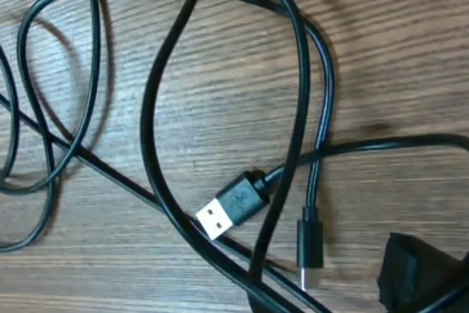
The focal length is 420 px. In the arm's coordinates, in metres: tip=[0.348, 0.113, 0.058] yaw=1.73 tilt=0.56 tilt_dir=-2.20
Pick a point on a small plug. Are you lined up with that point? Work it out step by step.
Small plug: pixel (310, 225)
Going straight down, the gripper lands at: (261, 187)
Gap right in the picture ≈ 0.018 m
Gap up in the picture ≈ -0.011 m
Picture right, in the arm's axes = (cos(yaw), sin(yaw)) = (cos(1.73), sin(1.73)) = (-0.159, 0.987)
Picture up, in the arm's axes = (-sin(yaw), cos(yaw)) = (-0.987, -0.159)
Move = gap right × picture right + gap up × picture up = 0.018 × (-0.159, 0.987) + (-0.011) × (-0.987, -0.159) = (0.008, 0.020) m
Goal = tip + move = (0.348, 0.113) + (0.008, 0.020) = (0.356, 0.133) m
Distance to move = √(0.008² + 0.020²) = 0.022 m
Lined up (within 0.02 m)? 0.022 ≥ 0.02, so no
